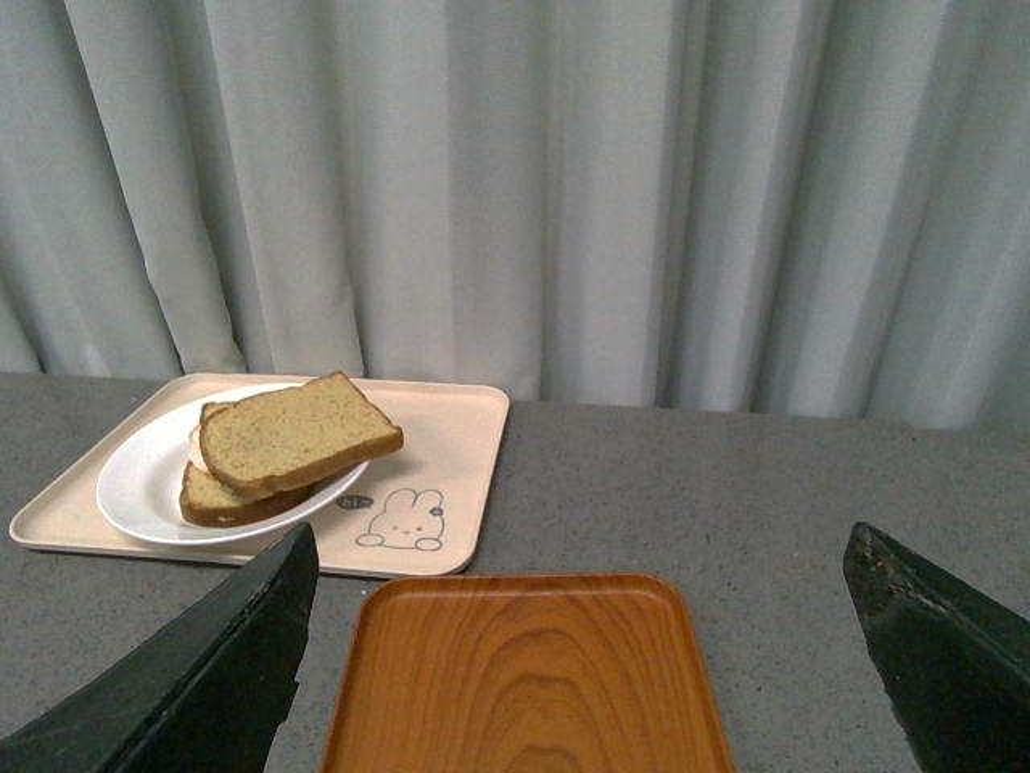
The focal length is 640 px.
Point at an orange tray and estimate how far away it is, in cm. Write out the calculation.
Pixel: (520, 672)
Opposite edges: (345, 673), (704, 673)
Apparent size = 704 - 345 = 359 px
Real size: about 22.5 cm
Depth = focal length * real size / apparent size = 640 * 22.5 / 359 = 40.1 cm
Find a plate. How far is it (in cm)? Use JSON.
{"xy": [140, 475], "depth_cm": 57.9}
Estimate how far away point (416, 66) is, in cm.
52.8
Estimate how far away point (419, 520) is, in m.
0.529
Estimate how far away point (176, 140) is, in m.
0.583
